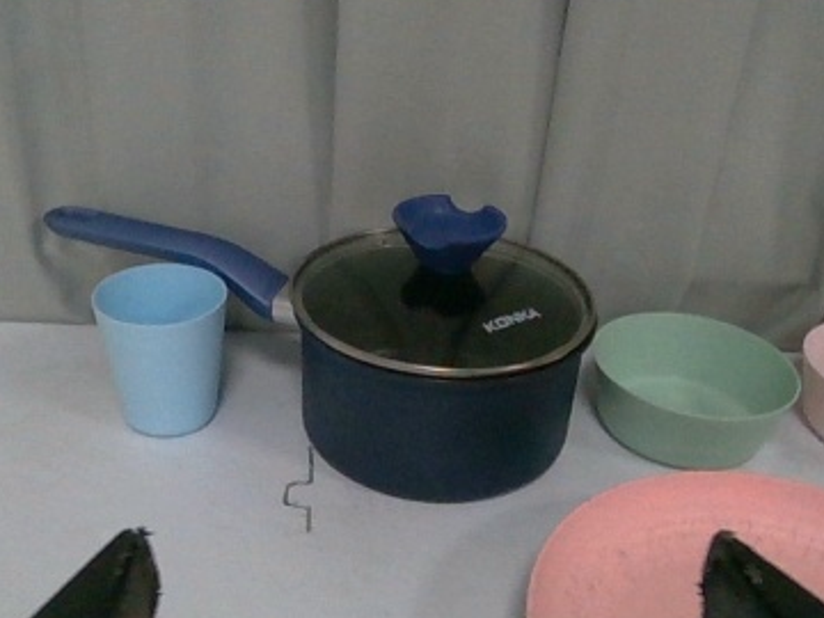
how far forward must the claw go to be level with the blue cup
36.3 cm in the pointing direction.

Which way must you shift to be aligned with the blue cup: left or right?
Going by the photo, left.

